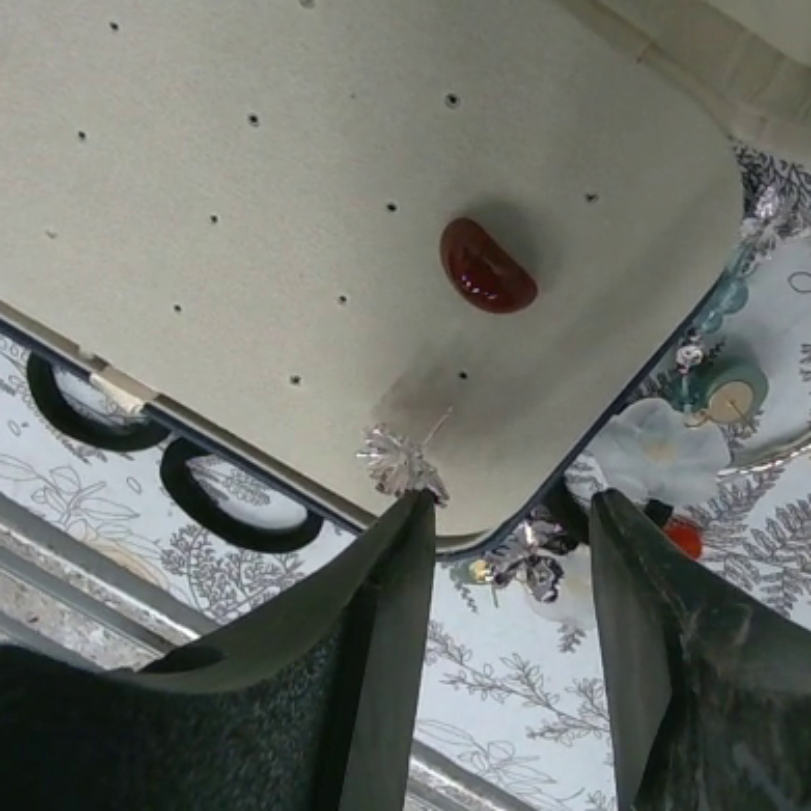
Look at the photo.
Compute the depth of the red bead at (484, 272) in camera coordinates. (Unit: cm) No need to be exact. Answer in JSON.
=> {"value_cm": 13}
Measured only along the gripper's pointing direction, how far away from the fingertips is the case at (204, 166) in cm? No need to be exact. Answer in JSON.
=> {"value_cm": 3}
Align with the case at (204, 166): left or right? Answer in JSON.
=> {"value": "left"}
